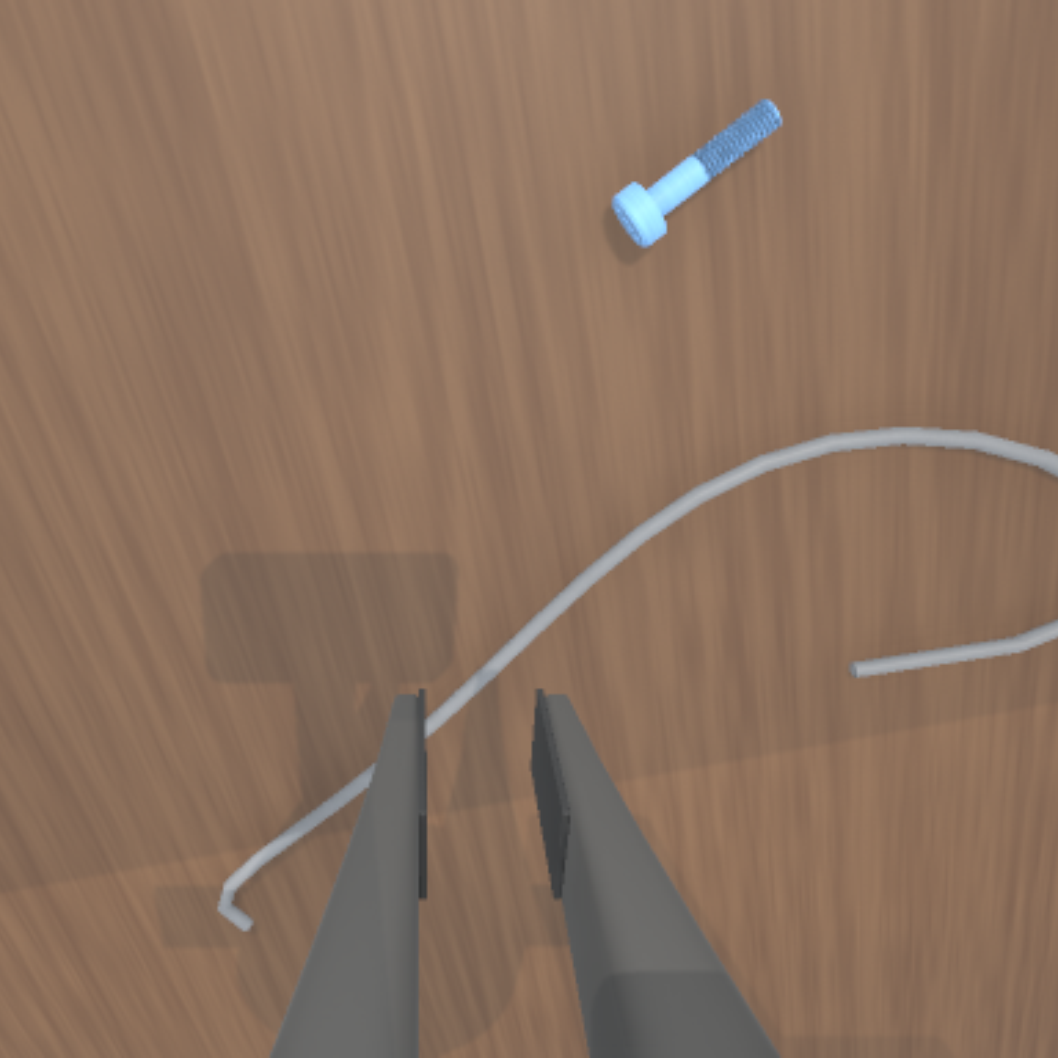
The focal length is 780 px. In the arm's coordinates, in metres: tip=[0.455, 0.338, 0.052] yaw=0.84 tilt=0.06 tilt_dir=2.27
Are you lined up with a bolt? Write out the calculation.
Bolt: pixel (690, 174)
Where the gripper would land: (462, 587)
Gap right in the picture ≈ 0.040 m
Gap up in the picture ≈ 0.089 m
Picture right, in the arm's axes = (cos(yaw), sin(yaw)) = (cos(0.84), sin(0.84)) = (0.667, 0.745)
Picture up, in the arm's axes = (-sin(yaw), cos(yaw)) = (-0.745, 0.667)
Move = gap right * picture right + gap up * picture up = 0.040 * (0.667, 0.745) + 0.089 * (-0.745, 0.667) = (-0.040, 0.089) m
Goal = tip + move = (0.455, 0.338) + (-0.040, 0.089) = (0.415, 0.427) m
Length of the move = sqrt((-0.040)^2 + 0.089^2) = 0.098 m
Lined up (within 0.02 m)? 0.098 >= 0.02, so no
